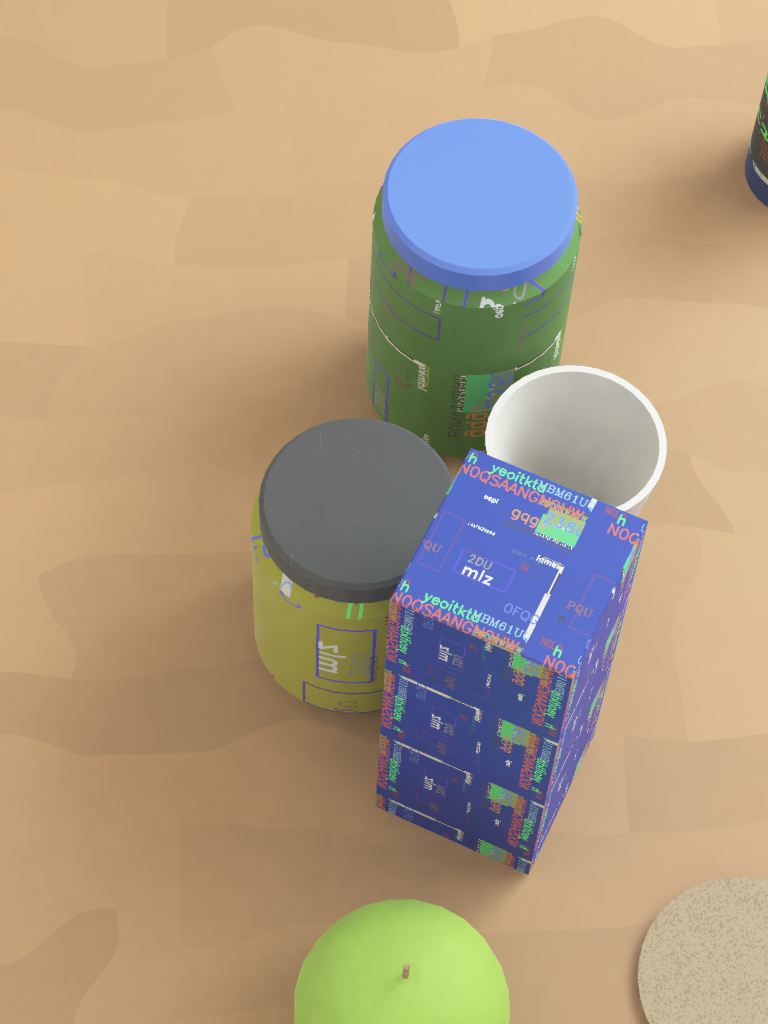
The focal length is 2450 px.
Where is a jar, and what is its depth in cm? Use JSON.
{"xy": [467, 276], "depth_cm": 99.4}
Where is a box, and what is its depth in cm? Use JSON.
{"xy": [501, 657], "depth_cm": 86.6}
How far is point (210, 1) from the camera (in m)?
1.25
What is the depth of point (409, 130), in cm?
121.0
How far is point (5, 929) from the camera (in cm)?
100.0
